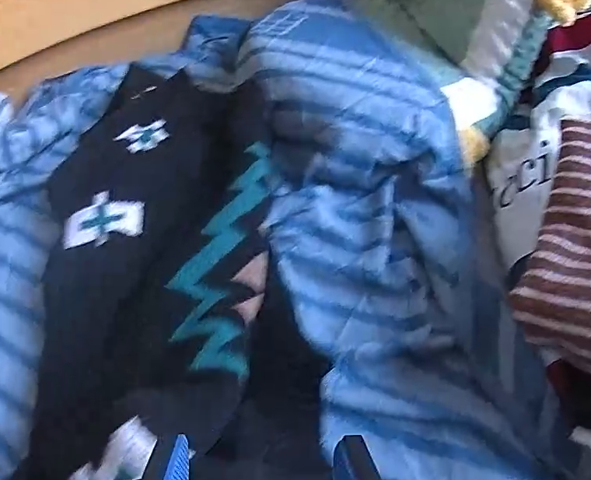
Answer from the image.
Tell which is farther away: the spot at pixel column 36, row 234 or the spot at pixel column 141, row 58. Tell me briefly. The spot at pixel column 141, row 58, by depth.
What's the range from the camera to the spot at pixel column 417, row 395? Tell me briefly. Around 31.4 cm.
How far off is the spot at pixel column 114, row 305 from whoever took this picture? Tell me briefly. The depth is 34.0 cm.
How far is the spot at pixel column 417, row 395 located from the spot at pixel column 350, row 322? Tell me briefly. About 8.0 cm apart.
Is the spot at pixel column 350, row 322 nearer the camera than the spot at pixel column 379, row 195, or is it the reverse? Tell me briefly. The spot at pixel column 350, row 322 is nearer the lens.
